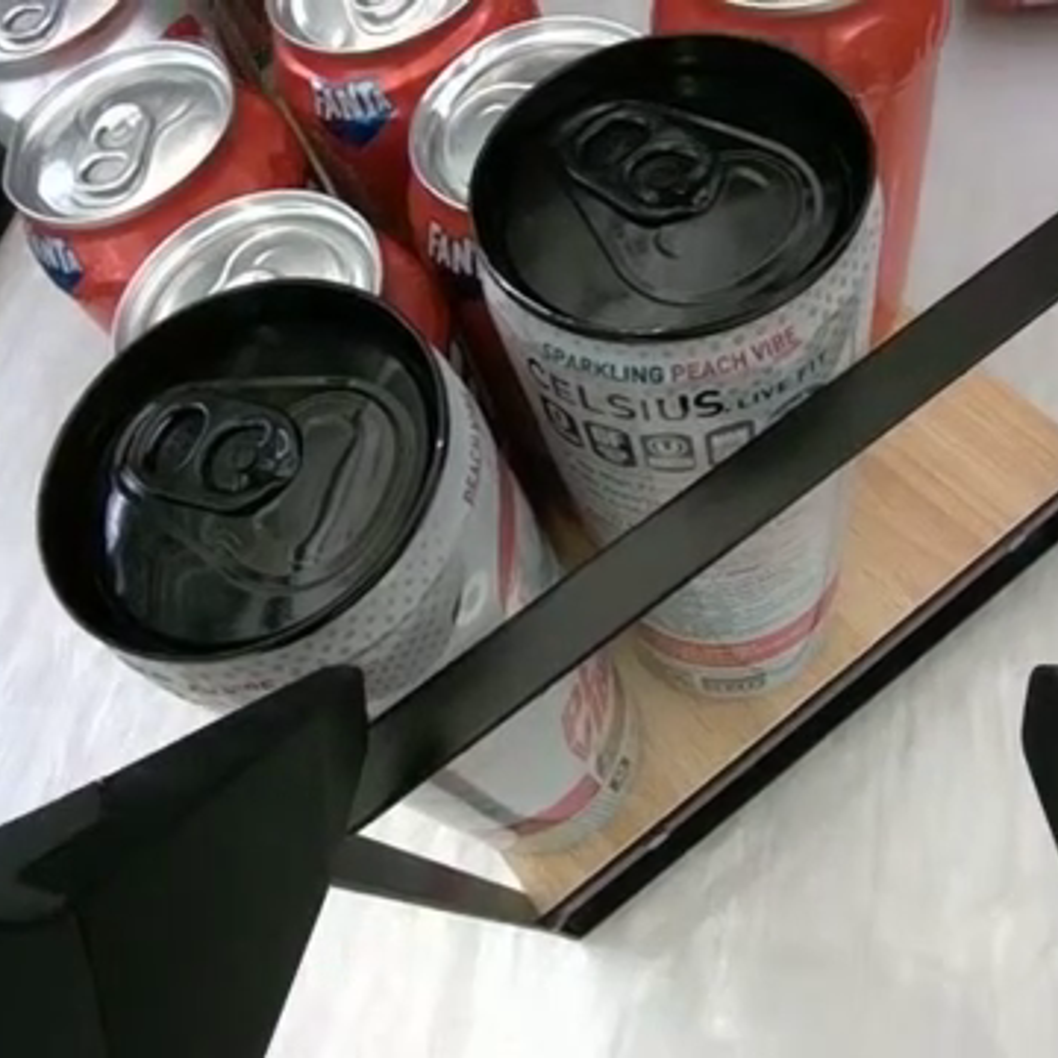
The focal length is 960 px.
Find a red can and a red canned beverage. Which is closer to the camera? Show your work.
Red can: at (280, 233), depth ≈ 18.1 cm
Red canned beverage: at (151, 142), depth ≈ 20.2 cm
Compare the depths: 18.1 < 20.2
Answer: red can
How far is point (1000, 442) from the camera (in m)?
0.267
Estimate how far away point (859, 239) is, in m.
0.119
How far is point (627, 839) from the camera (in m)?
0.239
